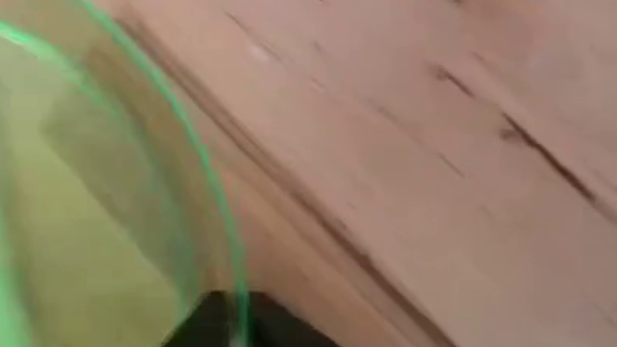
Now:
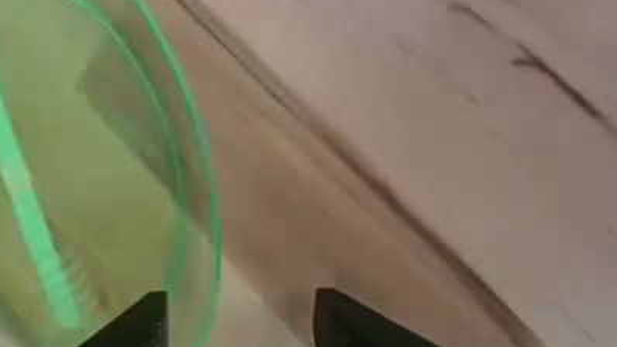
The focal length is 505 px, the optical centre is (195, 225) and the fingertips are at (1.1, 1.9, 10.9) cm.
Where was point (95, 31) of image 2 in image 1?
[58, 78]
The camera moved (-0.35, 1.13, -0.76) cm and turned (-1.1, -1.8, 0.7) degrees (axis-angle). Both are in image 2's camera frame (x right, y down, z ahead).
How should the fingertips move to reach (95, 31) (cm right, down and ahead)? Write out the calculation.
In image 1: (58, 78)
Lens distortion: small
With the camera's turn undone = (58, 78) rotated by (1.1, 1.8, -0.7) degrees = (72, 70)
Disparity in y = 70 - 31 = 39 px
Pixels from centre = 70 - 225 = -155 px
Depth = (focal length * move down - pixels from centre * move ahead) / disparity = (505 * 1.13 - (-155) * (-0.76)) / 39 = (570.65 - 117.8) / 39 = 452.85 / 39 = 11.6 cm
Right of the camera = (x - centre x) * depth / focal length = (95 - 195) * 11.6 / 505 = -2.3 cm
Down from the camera = (y - centre y) * depth / focal length = (31 - 225) * 11.6 / 505 = -4.5 cm
Offset = (right, down, depth) - fingertips = (-2.3, -4.5, 11.6) - (1.1, 1.9, 10.9) = (-3.4, -6.4, 0.7) cm
Between the fingers? no
